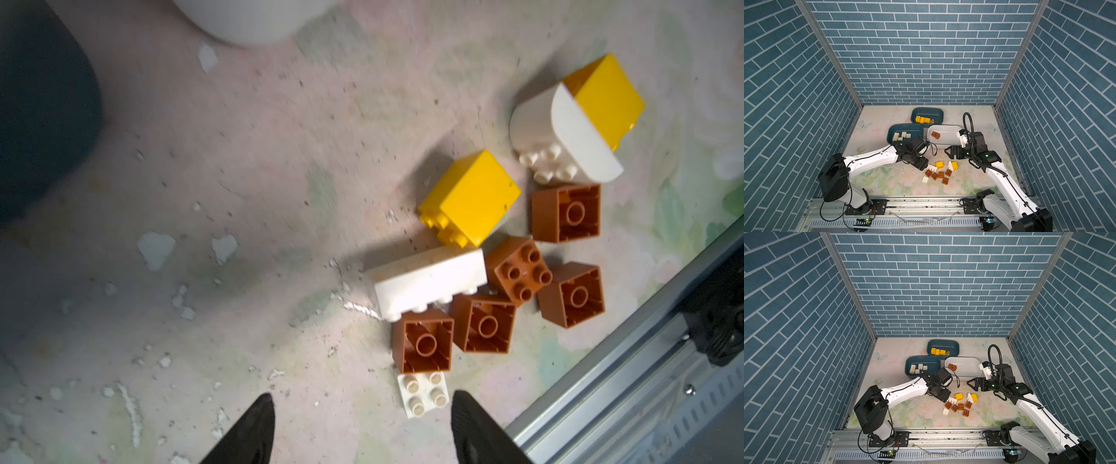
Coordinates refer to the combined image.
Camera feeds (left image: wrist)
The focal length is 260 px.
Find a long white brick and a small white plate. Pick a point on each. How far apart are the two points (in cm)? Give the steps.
Long white brick: pixel (429, 281), depth: about 14.3 cm
Small white plate: pixel (421, 396), depth: about 17.7 cm
Difference across the image: about 7.6 cm
Depth difference = 17.7 - 14.3 = 3.4 cm
Straight-line distance = sqrt(difference across the image^2 + depth difference^2) = sqrt(7.6^2 + 3.4^2) = 8.3 cm
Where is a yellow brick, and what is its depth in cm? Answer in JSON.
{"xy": [469, 198], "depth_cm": 14.0}
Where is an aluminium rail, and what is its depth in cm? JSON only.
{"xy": [628, 405], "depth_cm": 22.4}
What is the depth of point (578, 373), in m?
0.212
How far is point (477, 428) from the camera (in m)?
0.072
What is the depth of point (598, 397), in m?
0.217
